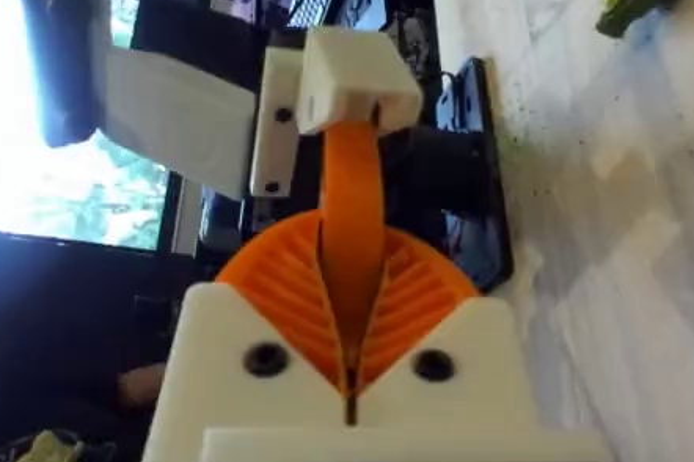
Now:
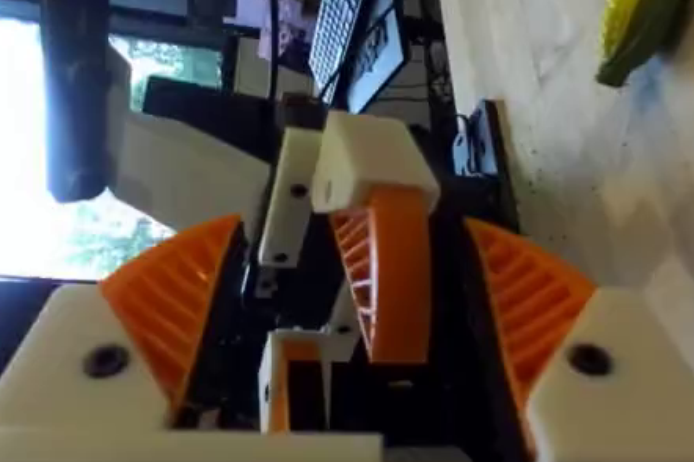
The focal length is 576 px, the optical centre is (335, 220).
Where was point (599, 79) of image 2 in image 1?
[598, 28]
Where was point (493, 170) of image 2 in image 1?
[478, 126]
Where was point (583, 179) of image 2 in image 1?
[571, 134]
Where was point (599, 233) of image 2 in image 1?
[584, 185]
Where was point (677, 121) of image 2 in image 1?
[673, 73]
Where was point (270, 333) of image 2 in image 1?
hidden
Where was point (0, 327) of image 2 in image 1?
out of view
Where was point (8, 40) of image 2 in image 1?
out of view
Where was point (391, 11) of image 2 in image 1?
out of view
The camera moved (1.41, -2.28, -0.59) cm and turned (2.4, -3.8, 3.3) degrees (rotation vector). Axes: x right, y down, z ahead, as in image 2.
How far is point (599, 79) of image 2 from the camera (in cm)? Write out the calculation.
In image 1: (598, 28)
Lens distortion: small
Corrected for the turn = (598, 28) rotated by (-2.4, 3.8, -3.3) degrees = (630, 33)
Shift in y = 33 - 79 = -46 px
Pixels from centre = 33 - 220 = -187 px
Depth = (focal length * move down - pixels from centre * move ahead) / shift = (576 * (-2.28) - (-187) * (-0.59)) / (-46) = (-1313.28 - 110.33) / (-46) = -1423.61 / (-46) = 30.9 cm
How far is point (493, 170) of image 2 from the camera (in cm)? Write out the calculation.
In image 1: (478, 126)
Lens distortion: small
Corrected for the turn = (478, 126) rotated by (-2.4, 3.8, -3.3) degrees = (513, 140)
Shift in y = 140 - 170 = -30 px
Pixels from centre = 140 - 220 = -80 px
Depth = (focal length * move down - pixels from centre * move ahead) / shift = (576 * (-2.28) - (-80) * (-0.59)) / (-30) = (-1313.28 - 47.2) / (-30) = -1360.48 / (-30) = 45.3 cm
